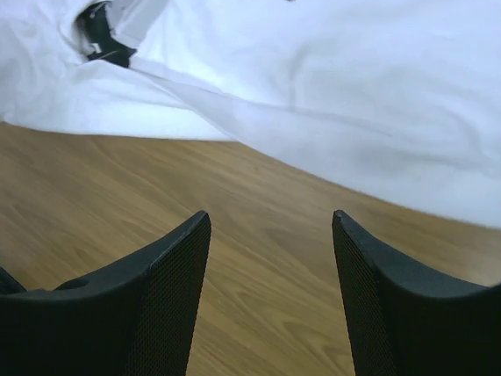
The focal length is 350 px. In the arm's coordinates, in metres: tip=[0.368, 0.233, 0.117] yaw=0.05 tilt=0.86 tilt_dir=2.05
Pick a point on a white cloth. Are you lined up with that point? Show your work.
White cloth: at (404, 83)
Where the gripper would land, going straight down: (336, 186)
Offset right in the picture ≈ 0.043 m
Offset up in the picture ≈ 0.066 m
Picture right, in the arm's axes = (cos(yaw), sin(yaw)) = (cos(0.05), sin(0.05)) = (0.999, 0.050)
Picture up, in the arm's axes = (-sin(yaw), cos(yaw)) = (-0.050, 0.999)
Move = offset right * picture right + offset up * picture up = 0.043 * (0.999, 0.050) + 0.066 * (-0.050, 0.999) = (0.040, 0.068) m
Goal = tip + move = (0.368, 0.233) + (0.040, 0.068) = (0.408, 0.301) m
Distance to move = sqrt(0.040^2 + 0.068^2) = 0.079 m
Lined up (within 0.02 m)? 0.079 >= 0.02, so no
